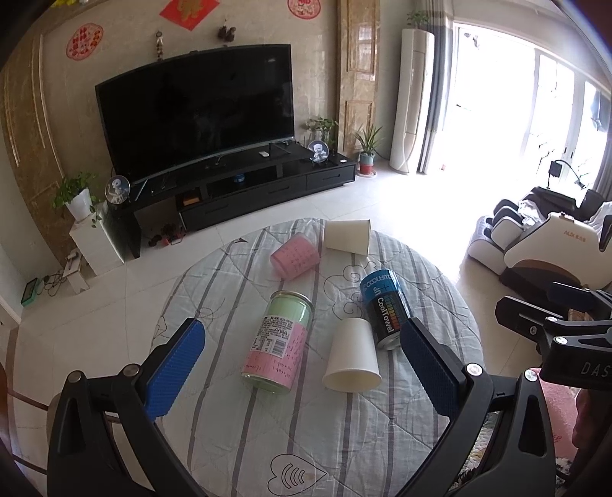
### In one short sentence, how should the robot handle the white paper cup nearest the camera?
It should grasp the cup gently around its sides so that the thin paper wall is not crushed.

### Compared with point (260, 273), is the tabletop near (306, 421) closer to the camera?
Yes.

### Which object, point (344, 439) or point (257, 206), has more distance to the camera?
Point (257, 206).

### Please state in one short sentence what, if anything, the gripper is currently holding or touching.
The gripper does not appear to be holding anything, as its jaws are open.

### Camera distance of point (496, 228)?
1.20 m.

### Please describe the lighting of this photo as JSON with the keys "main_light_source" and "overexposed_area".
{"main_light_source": "daylight from the large windows or glass doors", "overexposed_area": "upper right"}

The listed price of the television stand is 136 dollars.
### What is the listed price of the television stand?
136 dollars

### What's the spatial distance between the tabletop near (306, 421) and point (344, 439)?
0.06 m.

